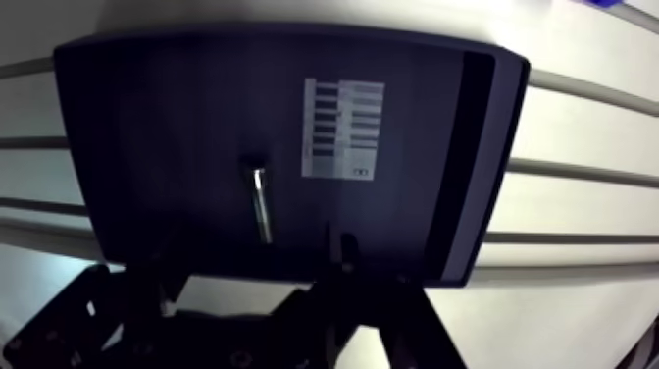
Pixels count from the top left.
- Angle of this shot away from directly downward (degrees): 30
